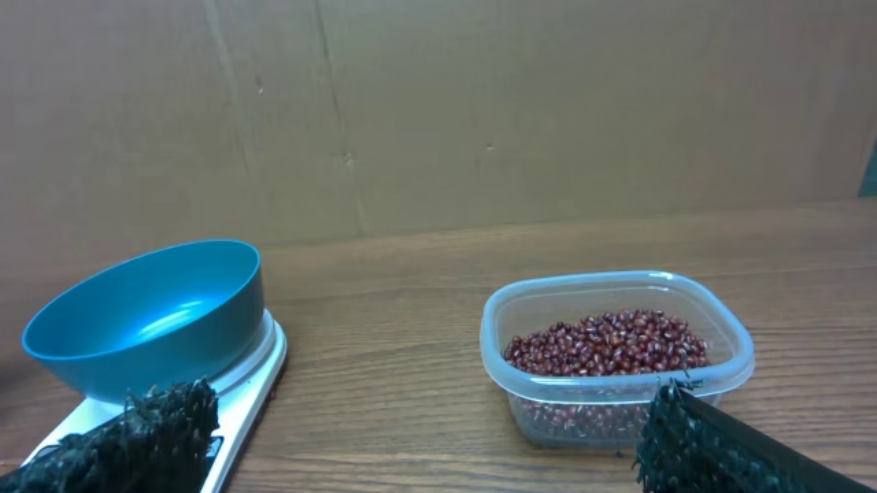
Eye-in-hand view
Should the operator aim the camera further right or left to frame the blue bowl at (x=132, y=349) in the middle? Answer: left
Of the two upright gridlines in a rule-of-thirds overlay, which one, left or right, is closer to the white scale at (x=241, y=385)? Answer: left
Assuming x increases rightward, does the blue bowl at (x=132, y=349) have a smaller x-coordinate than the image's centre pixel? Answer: yes
